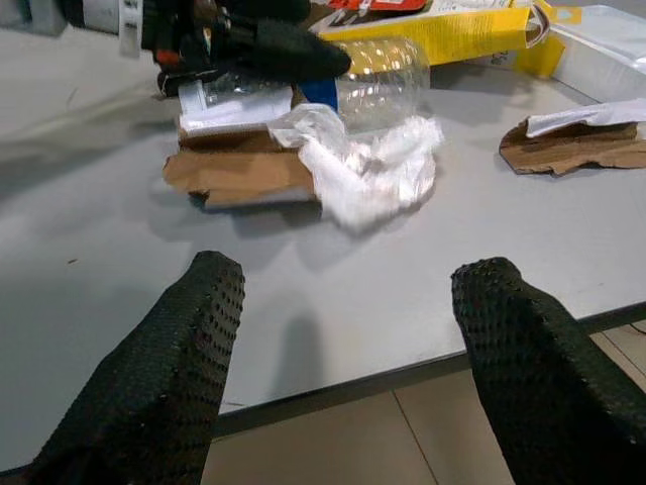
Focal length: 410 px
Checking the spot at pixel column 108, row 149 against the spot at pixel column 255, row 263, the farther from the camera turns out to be the spot at pixel column 108, row 149.
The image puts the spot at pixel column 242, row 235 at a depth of 20.3 cm.
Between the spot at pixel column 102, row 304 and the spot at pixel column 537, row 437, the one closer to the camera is the spot at pixel column 537, row 437.
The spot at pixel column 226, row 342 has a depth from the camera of 8.7 cm.
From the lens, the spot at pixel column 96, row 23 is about 19.5 cm away.
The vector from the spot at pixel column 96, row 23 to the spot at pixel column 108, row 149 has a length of 8.6 cm.
